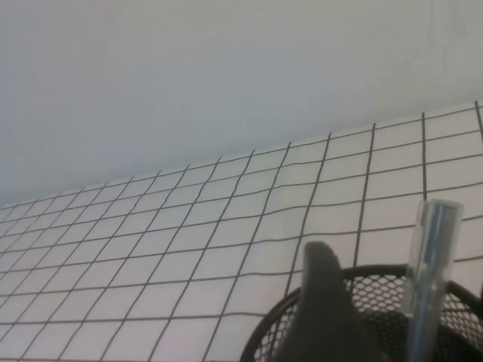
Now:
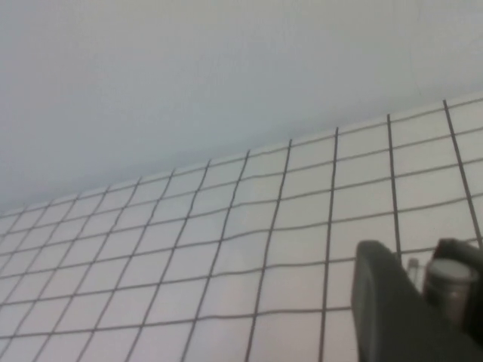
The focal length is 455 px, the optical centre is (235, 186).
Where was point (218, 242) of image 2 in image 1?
[259, 216]
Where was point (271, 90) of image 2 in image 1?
[315, 85]
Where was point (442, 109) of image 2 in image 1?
[473, 108]
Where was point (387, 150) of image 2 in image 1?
[420, 142]
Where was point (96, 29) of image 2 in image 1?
[162, 24]
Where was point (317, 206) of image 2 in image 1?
[352, 187]
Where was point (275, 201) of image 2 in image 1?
[313, 183]
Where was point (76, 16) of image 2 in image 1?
[146, 12]
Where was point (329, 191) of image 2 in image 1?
[364, 175]
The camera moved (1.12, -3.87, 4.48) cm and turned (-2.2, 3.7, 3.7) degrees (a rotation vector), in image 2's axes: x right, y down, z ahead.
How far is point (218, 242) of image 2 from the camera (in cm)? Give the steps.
Same point in image 1: (259, 216)
Lens distortion: small
Without the rotation = (259, 216) rotated by (2.2, -3.7, -3.7) degrees = (231, 198)
Disparity in y = 198 − 242 = -44 px
Pixels from centre = 198 − 186 = 12 px
Depth = (focal length × move down − pixels from centre × move ahead) / disparity = (455 × (-3.87) − 12 × 4.48) / (-44) = (-1760.85 − 53.76) / (-44) = -1814.61 / (-44) = 41.2 cm
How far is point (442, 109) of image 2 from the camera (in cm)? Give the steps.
Same point in image 1: (473, 108)
Lens distortion: small
Without the rotation = (473, 108) rotated by (2.2, -3.7, -3.7) degrees = (433, 79)
Disparity in y = 79 − 109 = -30 px
Pixels from centre = 79 − 186 = -107 px
Depth = (focal length × move down − pixels from centre × move ahead) / disparity = (455 × (-3.87) − (-107) × 4.48) / (-30) = (-1760.85 − (-479.36)) / (-30) = -1281.49 / (-30) = 42.7 cm
